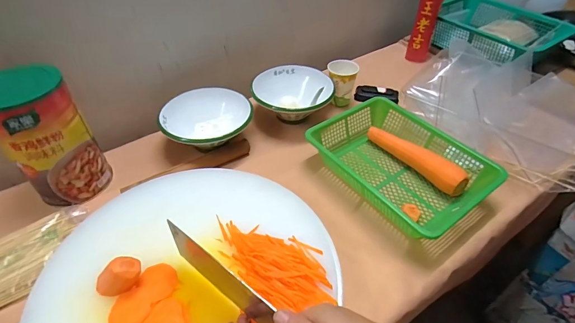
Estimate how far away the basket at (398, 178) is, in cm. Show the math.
Edges: (346, 110), (467, 212)
True size ≈ 30.3 cm
Size in pixels = sqrt((467 - 346)^2 + (212 - 110)^2) = 158 px
Focal length ≈ 340 px
Distance from the camera = focal length * true size / size in pixels = 340 * 30.3 / 158 = 65.2 cm
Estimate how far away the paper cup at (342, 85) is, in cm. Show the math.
Edges: (343, 59), (343, 107)
True size ≈ 11.6 cm
Size in pixels = 107 - 59 = 48 px
Distance from the camera = focal length * true size / size in pixels = 340 * 11.6 / 48 = 82.2 cm
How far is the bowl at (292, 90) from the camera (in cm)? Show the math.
Edges: (250, 90), (334, 90)
True size ≈ 19.5 cm
Size in pixels = 334 - 250 = 84 px
Distance from the camera = focal length * true size / size in pixels = 340 * 19.5 / 84 = 78.9 cm
